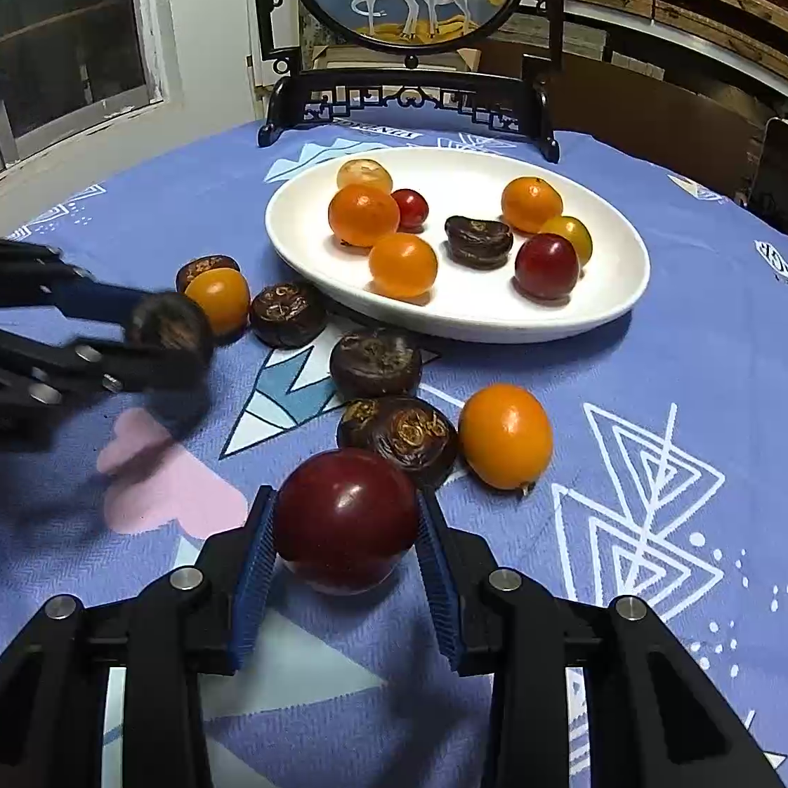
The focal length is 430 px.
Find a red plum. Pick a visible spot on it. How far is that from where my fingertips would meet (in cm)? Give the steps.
Where the fingertips would meet: pixel (351, 507), depth ~ 12.9 cm
Red plum: pixel (347, 529), depth ~ 10.0 cm
Forward = object depth - fingertip depth = 10.0 - 12.9 = -2.9 cm
Right of the fingertips ~ -0.1 cm
Down from the fingertips ~ -0.3 cm
Distance = sqrt(forward**2 + right**2 + down**2) = sqrt((-2.9)**2 + (-0.1)**2 + (-0.3)**2) = 2.9 cm
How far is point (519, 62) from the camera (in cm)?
91.6
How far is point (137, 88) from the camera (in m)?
1.070
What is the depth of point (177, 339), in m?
0.165
